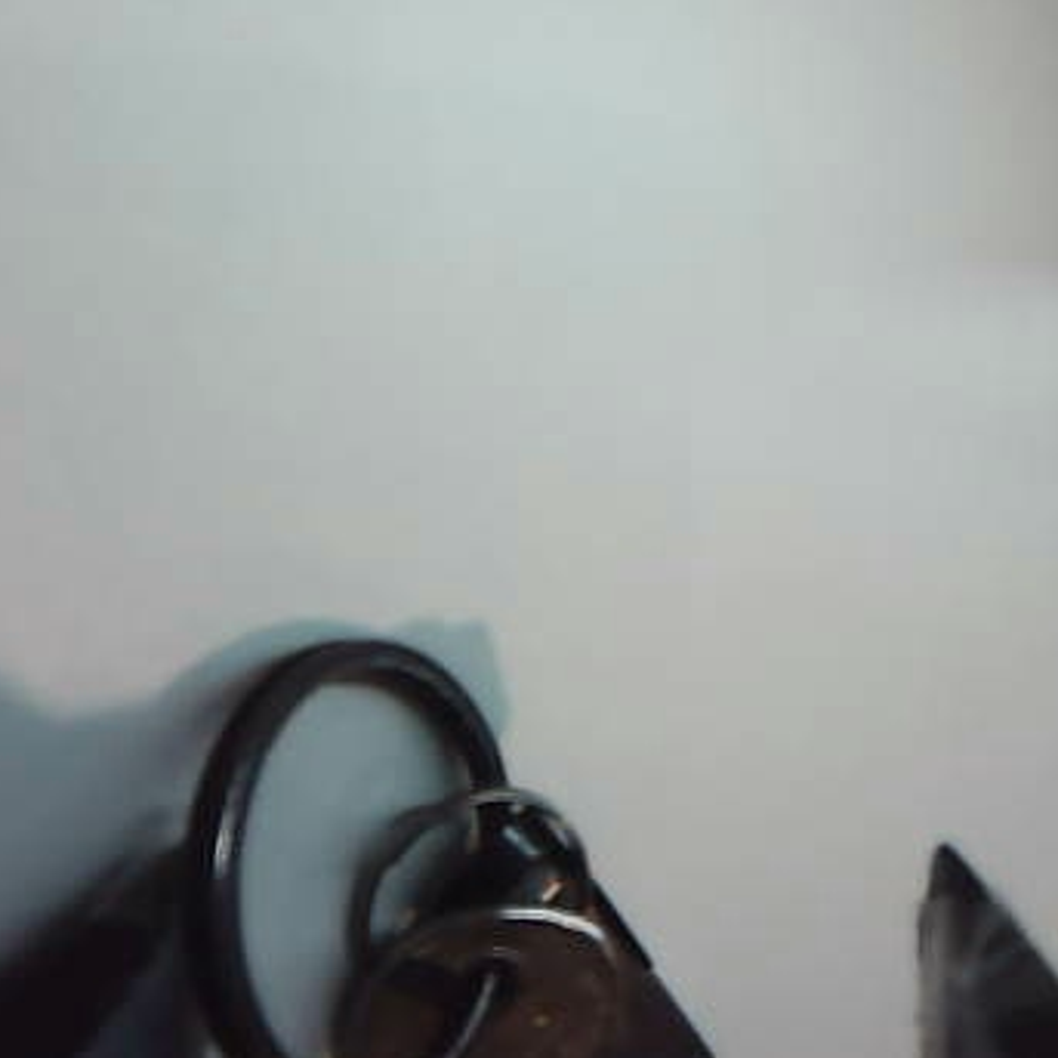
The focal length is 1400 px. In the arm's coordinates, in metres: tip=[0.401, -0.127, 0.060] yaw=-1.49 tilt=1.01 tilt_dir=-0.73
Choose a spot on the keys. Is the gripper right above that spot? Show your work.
Keys: at (448, 954)
Where the gripper would land: (321, 832)
Error right in the picture ~ 0.009 m
Error up in the picture ~ -0.011 m
Picture right, in the arm's axes = (cos(yaw), sin(yaw)) = (cos(-1.49), sin(-1.49)) = (0.081, -0.997)
Picture up, in the arm's axes = (-sin(yaw), cos(yaw)) = (0.997, 0.081)
Move = error right * picture right + error up * picture up = 0.009 * (0.081, -0.997) + (-0.011) * (0.997, 0.081) = (-0.010, -0.010) m
Goal = tip + move = (0.401, -0.127) + (-0.010, -0.010) = (0.391, -0.137) m
Length of the move = sqrt((-0.010)**2 + (-0.010)**2) = 0.014 m
Lined up (within 0.02 m)? 0.014 < 0.02, so yes
